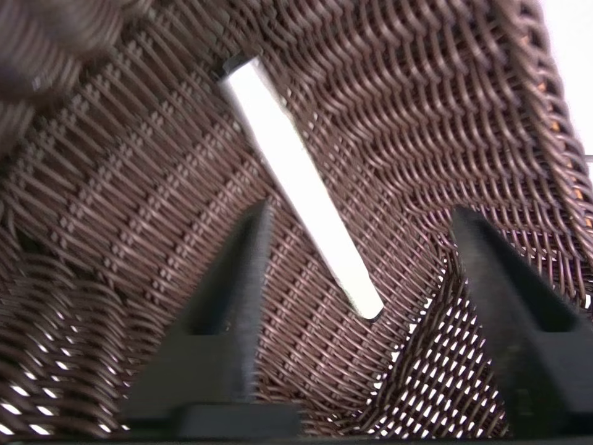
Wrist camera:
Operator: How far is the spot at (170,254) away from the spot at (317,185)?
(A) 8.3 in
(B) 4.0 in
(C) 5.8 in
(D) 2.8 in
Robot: (D) 2.8 in
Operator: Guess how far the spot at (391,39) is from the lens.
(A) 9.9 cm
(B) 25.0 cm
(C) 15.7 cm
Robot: (C) 15.7 cm
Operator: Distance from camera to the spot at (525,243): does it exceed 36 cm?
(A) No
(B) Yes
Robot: (A) No
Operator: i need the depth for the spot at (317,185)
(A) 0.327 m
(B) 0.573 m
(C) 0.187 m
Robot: (C) 0.187 m
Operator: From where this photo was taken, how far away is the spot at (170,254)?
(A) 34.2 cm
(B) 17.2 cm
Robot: (B) 17.2 cm
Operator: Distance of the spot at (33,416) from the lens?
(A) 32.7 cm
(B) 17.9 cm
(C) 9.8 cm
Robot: (C) 9.8 cm
